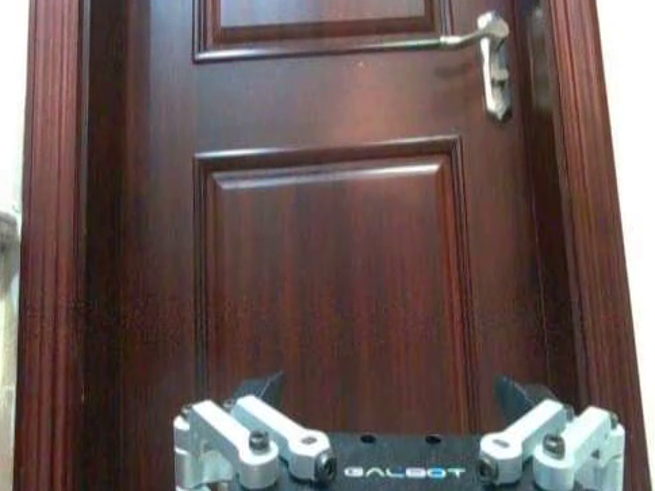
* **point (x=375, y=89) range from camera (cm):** 75.9
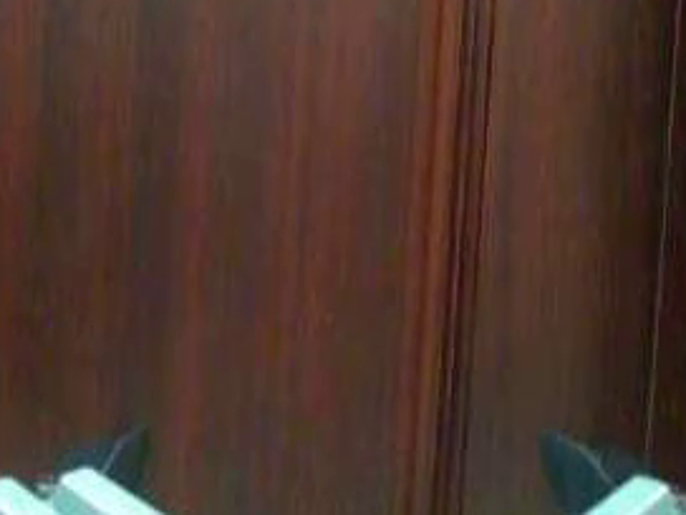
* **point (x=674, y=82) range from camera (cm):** 52.2
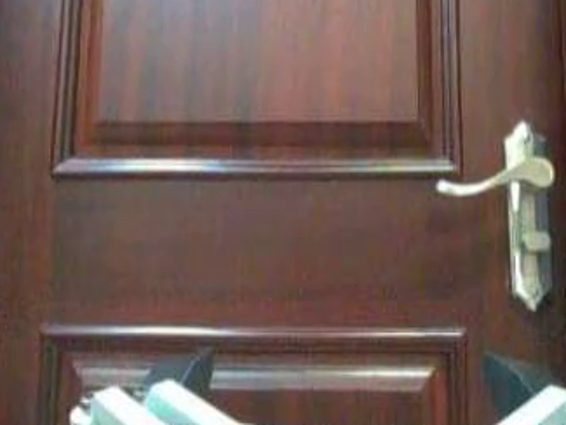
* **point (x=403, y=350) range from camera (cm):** 60.0
